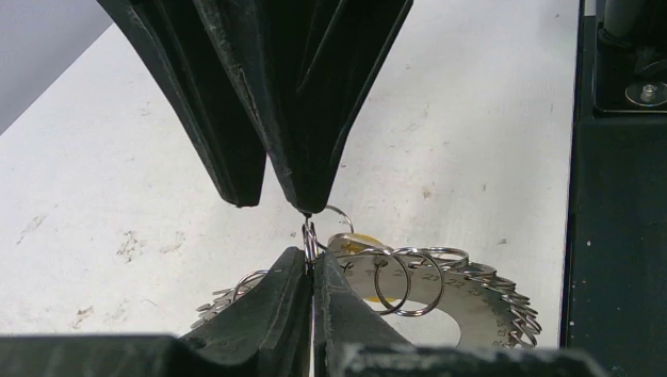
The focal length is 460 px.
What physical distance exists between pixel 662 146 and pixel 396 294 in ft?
0.854

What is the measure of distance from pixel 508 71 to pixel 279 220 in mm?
247

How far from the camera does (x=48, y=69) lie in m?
0.730

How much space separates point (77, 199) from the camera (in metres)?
0.482

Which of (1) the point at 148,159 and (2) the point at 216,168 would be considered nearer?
(2) the point at 216,168

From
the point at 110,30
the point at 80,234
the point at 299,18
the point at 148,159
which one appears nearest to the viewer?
the point at 299,18

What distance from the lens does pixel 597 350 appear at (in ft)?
0.821

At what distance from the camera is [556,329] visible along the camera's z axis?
10.40 inches

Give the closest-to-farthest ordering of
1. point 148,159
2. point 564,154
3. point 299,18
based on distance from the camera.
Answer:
point 299,18 → point 564,154 → point 148,159

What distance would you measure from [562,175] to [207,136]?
274 millimetres

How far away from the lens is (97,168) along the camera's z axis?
51.0cm

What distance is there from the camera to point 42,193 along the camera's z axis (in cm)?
50.9

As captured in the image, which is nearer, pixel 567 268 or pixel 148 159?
pixel 567 268

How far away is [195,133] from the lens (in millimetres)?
152

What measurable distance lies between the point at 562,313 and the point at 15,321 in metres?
0.431

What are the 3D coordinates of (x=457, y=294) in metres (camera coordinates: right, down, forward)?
(0.050, 0.043, 0.184)

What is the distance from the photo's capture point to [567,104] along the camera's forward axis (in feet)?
1.237

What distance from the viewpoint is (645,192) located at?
0.305 metres

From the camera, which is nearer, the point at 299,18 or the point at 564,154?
the point at 299,18

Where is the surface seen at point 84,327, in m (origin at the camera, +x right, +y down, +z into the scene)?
(-0.201, 0.112, 0.363)

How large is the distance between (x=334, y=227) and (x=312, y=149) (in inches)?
8.85

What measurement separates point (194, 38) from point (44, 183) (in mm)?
479

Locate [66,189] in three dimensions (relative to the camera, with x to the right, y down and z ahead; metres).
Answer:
(-0.294, 0.001, 0.502)
